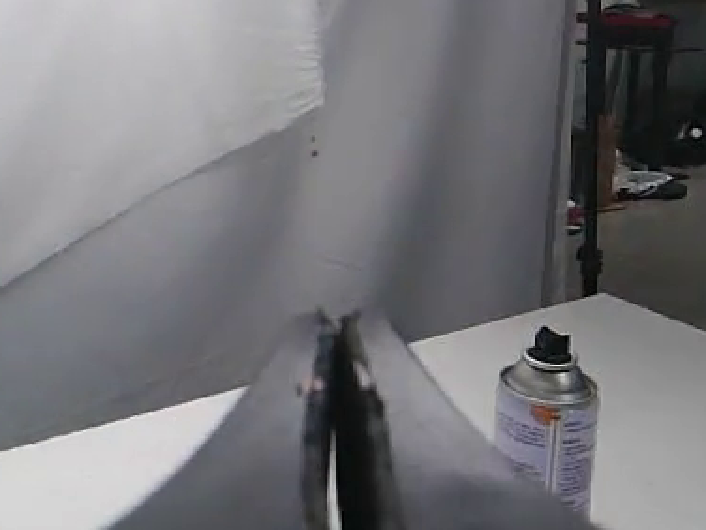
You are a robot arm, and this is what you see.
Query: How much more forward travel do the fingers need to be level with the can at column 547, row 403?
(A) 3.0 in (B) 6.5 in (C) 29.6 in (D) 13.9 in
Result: (D)
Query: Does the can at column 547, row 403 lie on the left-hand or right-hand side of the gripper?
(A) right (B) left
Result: (A)
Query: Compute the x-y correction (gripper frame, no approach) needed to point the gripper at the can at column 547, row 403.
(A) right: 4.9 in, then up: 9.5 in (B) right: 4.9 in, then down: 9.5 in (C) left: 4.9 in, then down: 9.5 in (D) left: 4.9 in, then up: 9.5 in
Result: (B)
